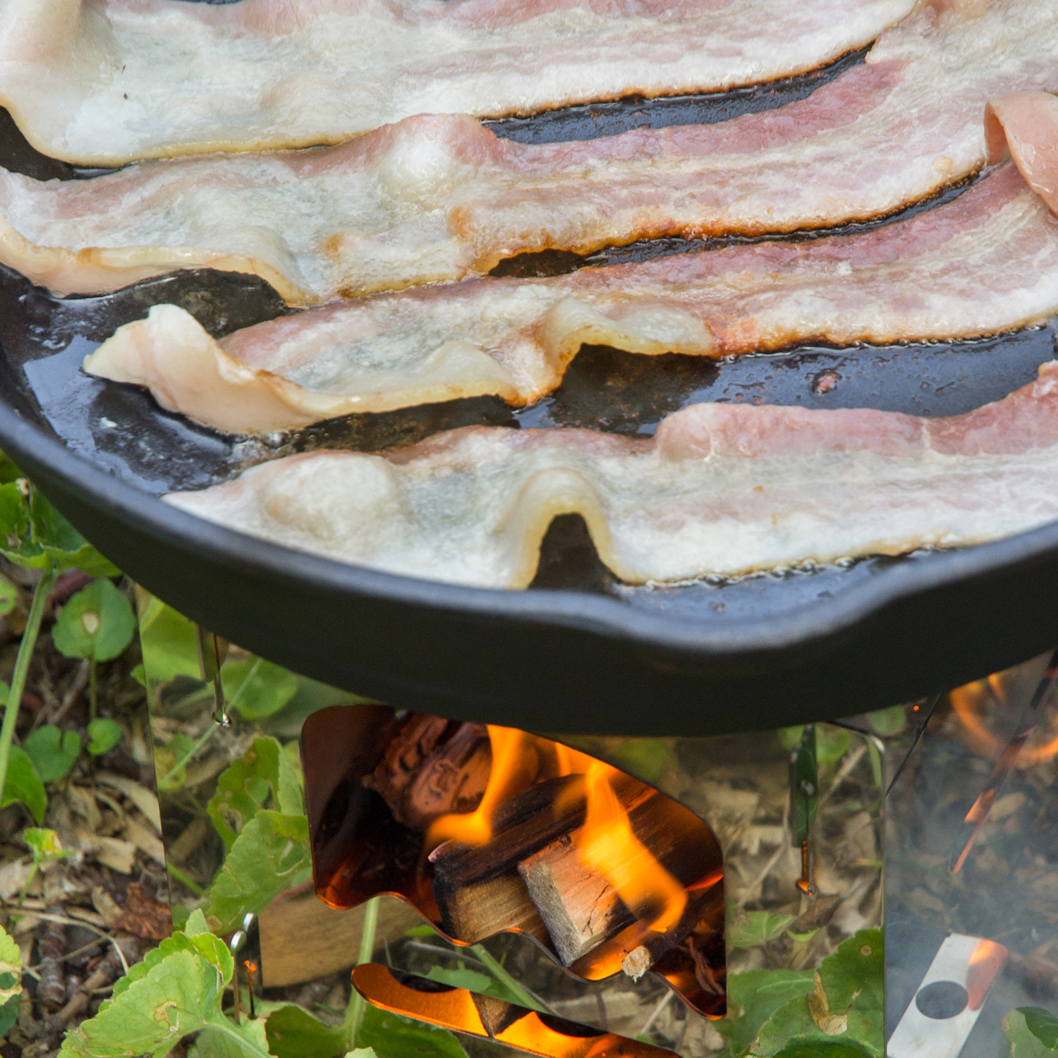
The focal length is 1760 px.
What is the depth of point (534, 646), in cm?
32.7
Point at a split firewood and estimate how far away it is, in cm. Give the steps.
Position in the image: (592, 894)
Edge pixels: (542, 917), (696, 818)
Span in the image = √((696 − 542)² + (917 − 818)²) = 183 px
True span ≈ 4.4 cm
Depth = focal length × true span / span in the image = 1760 × 4.4 / 183 = 42.3 cm
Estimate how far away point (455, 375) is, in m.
0.395
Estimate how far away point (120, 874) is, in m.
0.548
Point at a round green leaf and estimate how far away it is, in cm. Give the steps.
Position in the image: (94, 623)
Edge pixels: (61, 651), (125, 598)
Span in the image = √((125 − 61)² + (651 − 598)²) = 83 px
True span ≈ 2.7 cm
Depth = focal length × true span / span in the image = 1760 × 2.7 / 83 = 57.3 cm
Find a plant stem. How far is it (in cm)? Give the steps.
Position in the image: (361, 958)
Edge pixels: (349, 1049), (374, 896)
Span in the image = √((374 − 349)² + (1049 − 896)²) = 155 px
True span ≈ 3.9 cm
Depth = focal length × true span / span in the image = 1760 × 3.9 / 155 = 44.3 cm
